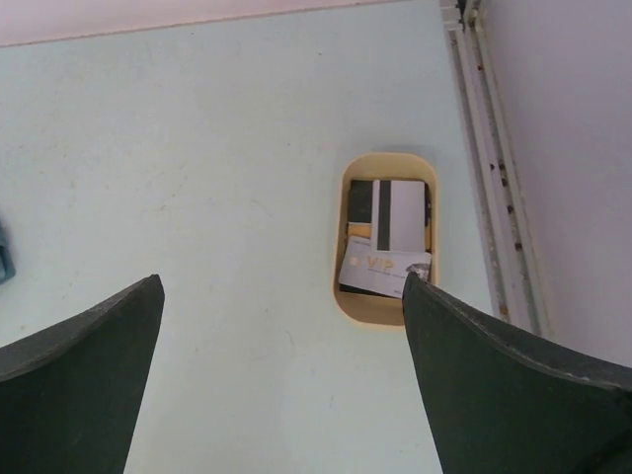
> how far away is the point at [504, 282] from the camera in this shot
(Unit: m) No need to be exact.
It's about 0.46 m away.
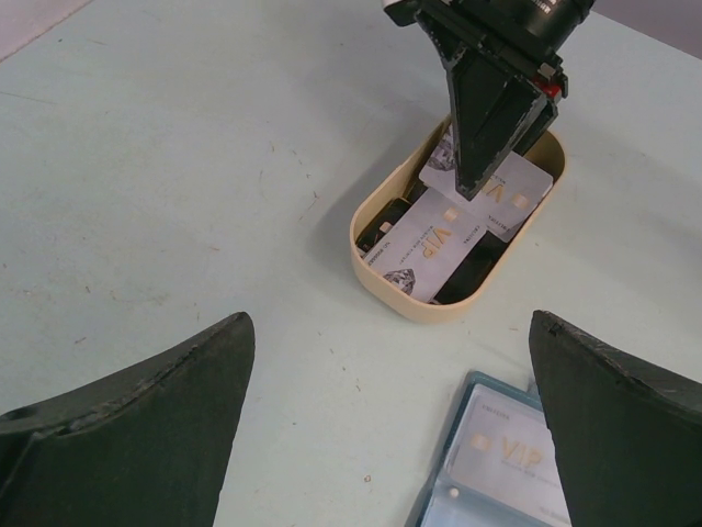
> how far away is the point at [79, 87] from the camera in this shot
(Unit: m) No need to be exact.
It's about 0.43 m away.
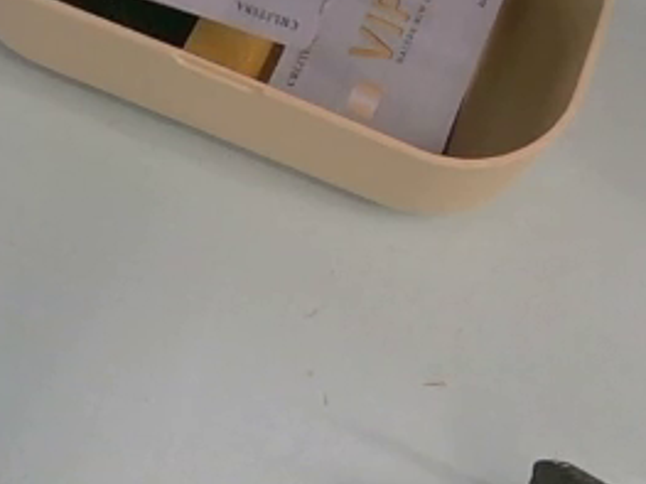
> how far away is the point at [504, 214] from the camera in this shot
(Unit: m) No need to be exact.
It's about 0.34 m away.
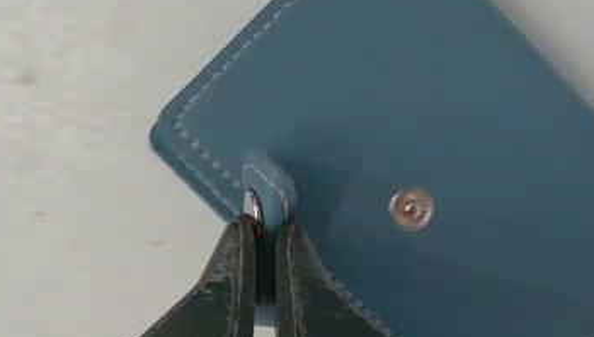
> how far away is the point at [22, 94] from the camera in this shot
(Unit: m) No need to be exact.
It's about 0.19 m away.
